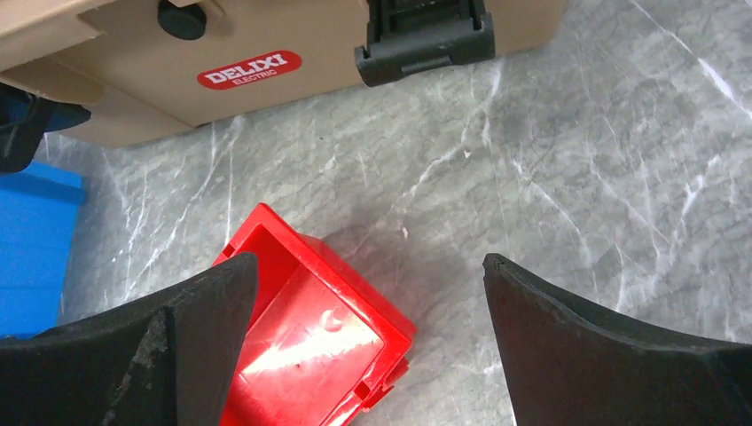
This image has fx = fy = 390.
<question>fingertips to the blue bin at [43, 195], forward component along the tool axis only? Use centimetres.</question>
<answer>15.4 cm</answer>
<question>Horizontally speaking, is the small red plastic bin at [322, 363] right of the tool tip?</question>
<answer>No</answer>
<question>The gripper needs to line up with the blue bin at [43, 195]; what side-to-side move does that take? Use centimetres.</question>
<answer>Left 30.8 cm</answer>
<question>How far must the end effector move forward until its tips are level with the small red plastic bin at [322, 363]? Use centimetres.</question>
<answer>1.3 cm</answer>
